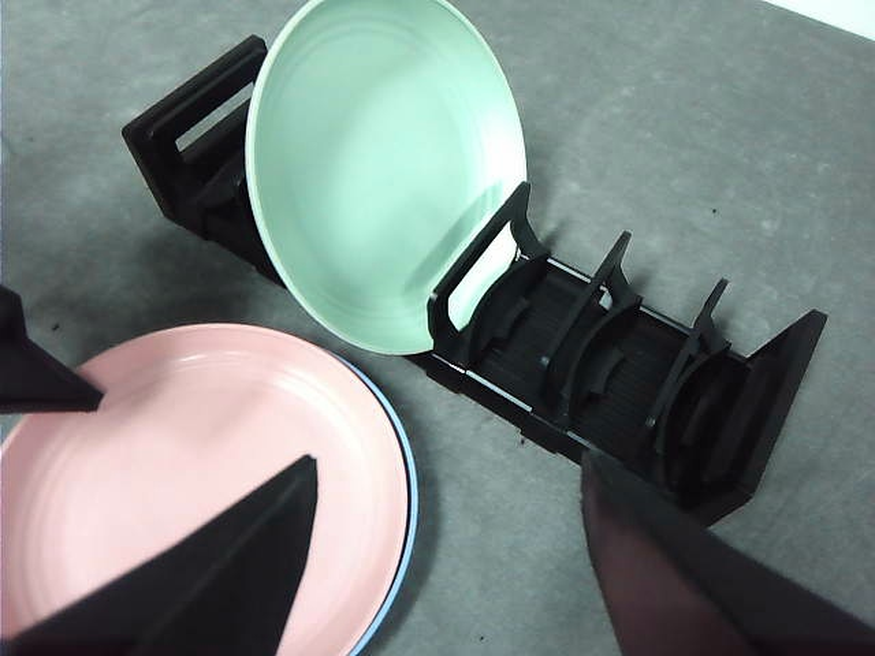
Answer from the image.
Before grasping the pale green plate at (x=384, y=133), what lateral and vertical alignment move is needed?
Answer:
Adjust 3.7 centimetres to the left and 4.7 centimetres up.
left or right of the jaws: the pink plate at (x=211, y=406)
Answer:
For the pink plate at (x=211, y=406), it's left.
9 centimetres forward along the gripper axis — would that still leave it short of the pink plate at (x=211, y=406)? True or false?
Answer:
True.
Where along the depth axis is the pale green plate at (x=384, y=133), counting from the camera?
Answer:
36.1 centimetres from the camera.
